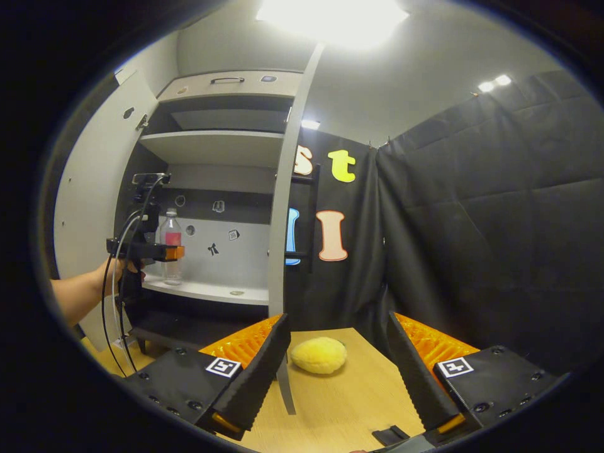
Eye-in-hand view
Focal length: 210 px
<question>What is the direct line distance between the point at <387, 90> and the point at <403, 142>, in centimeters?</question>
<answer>107.2 centimeters</answer>
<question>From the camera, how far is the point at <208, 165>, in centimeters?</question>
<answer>71.0 centimeters</answer>
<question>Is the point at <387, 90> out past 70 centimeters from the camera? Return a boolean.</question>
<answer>True</answer>
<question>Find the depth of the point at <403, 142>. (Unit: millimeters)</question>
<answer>1042 millimeters</answer>
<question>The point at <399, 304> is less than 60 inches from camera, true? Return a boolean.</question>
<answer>True</answer>
